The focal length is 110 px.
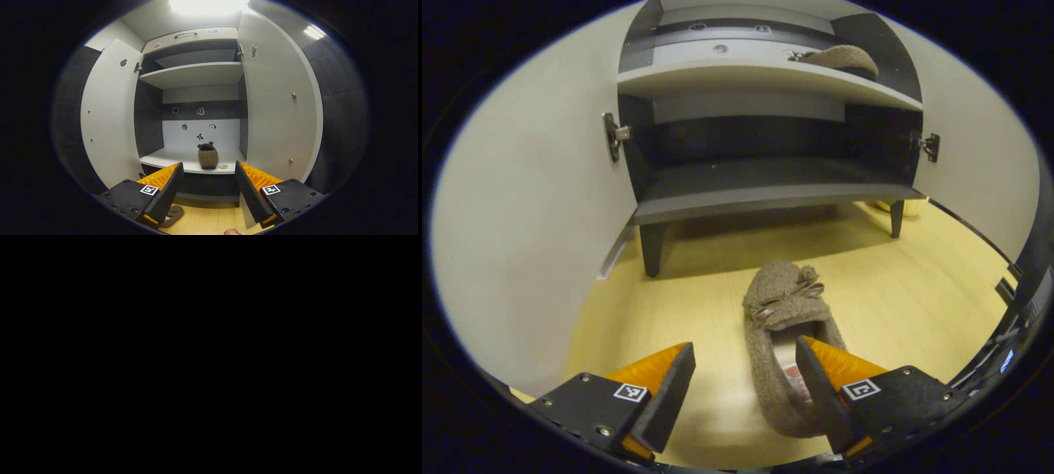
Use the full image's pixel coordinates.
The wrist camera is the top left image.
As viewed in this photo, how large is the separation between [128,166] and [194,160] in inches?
11.90

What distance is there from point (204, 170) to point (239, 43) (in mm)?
565

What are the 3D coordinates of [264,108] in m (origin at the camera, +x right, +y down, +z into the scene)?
(0.120, -0.028, 0.204)

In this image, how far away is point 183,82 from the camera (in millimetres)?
537

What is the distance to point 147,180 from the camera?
8.2 cm

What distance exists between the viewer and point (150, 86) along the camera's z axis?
48.7cm

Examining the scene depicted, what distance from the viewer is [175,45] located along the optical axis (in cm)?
34.6

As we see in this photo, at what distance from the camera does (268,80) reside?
16.8cm

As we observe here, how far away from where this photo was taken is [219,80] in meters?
0.52

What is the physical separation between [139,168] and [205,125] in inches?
17.34

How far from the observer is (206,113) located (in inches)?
23.50

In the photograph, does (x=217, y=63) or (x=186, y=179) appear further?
(x=186, y=179)

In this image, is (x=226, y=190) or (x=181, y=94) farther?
(x=181, y=94)

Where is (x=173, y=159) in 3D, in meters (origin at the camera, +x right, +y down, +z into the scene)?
(-0.167, 0.208, 0.438)

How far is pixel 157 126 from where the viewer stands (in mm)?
574

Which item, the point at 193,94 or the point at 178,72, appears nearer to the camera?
the point at 178,72

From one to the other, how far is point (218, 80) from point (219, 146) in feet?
1.38

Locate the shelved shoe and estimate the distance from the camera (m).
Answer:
(207, 155), 0.371 m

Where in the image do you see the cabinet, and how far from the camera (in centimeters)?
(196,74), 43.1 centimeters
